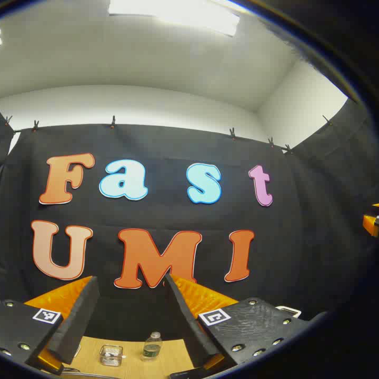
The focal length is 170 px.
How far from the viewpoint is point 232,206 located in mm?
742

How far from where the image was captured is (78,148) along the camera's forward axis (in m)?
0.571

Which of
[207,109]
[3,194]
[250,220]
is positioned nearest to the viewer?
[3,194]

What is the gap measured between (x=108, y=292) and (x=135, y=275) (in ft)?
0.448

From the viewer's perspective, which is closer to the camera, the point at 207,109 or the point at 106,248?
the point at 106,248

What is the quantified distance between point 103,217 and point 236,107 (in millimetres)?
2889

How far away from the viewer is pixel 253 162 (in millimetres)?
952

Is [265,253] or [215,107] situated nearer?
[265,253]

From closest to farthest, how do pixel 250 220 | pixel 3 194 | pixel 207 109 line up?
pixel 3 194
pixel 250 220
pixel 207 109

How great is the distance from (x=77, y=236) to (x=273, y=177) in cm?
108.3

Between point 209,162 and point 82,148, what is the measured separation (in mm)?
583

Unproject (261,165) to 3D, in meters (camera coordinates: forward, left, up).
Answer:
(0.967, -0.459, 0.156)

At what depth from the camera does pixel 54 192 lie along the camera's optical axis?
0.471 m

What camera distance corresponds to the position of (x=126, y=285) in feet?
1.654

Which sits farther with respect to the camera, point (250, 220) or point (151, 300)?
point (250, 220)

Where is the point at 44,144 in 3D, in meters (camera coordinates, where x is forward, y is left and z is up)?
(0.518, 0.622, 0.245)

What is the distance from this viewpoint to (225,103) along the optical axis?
2411mm

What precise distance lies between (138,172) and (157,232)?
265 millimetres

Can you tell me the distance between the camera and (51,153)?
1.688ft

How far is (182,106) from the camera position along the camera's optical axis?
201.4cm

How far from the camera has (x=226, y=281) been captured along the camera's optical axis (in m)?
0.662

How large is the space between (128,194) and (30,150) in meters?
0.542

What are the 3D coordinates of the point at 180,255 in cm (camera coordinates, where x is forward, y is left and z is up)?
(60.2, 2.0, -28.3)
